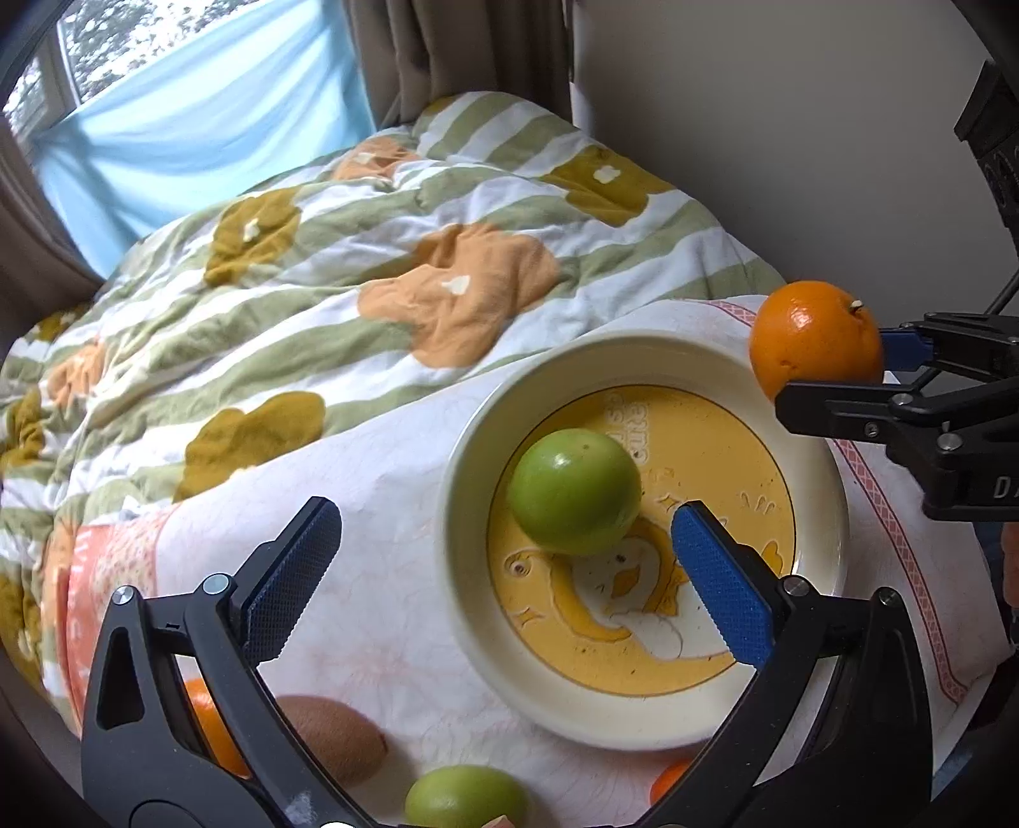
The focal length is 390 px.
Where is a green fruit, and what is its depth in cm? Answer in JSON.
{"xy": [574, 487], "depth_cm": 13.6}
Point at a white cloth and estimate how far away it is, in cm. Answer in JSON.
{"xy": [373, 642], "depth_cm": 14.9}
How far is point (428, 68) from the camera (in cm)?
69.4
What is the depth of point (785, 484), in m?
0.167
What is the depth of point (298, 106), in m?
0.821
